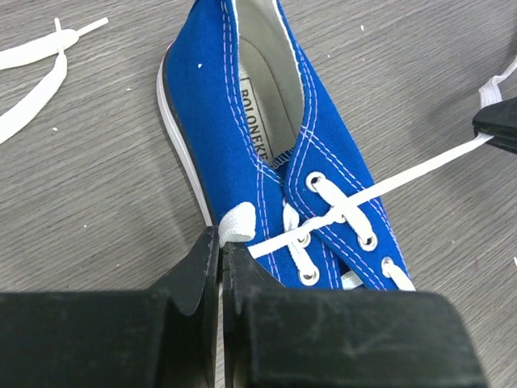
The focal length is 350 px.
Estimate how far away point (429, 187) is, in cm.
23.2
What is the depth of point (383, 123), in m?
0.231
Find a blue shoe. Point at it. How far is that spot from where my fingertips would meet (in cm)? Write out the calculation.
Where the fingertips would meet: at (217, 238), depth ≈ 14.9 cm
Blue shoe: at (231, 120), depth ≈ 14.7 cm
Ahead = object depth − fingertip depth = 14.7 − 14.9 = -0.2 cm
Right of the fingertips ≈ 0.6 cm
Down from the fingertips ≈ -5.0 cm
Distance = √(ahead² + right² + down²) = √((-0.2)² + 0.6² + (-5.0)²) = 5.0 cm
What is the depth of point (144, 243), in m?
0.183
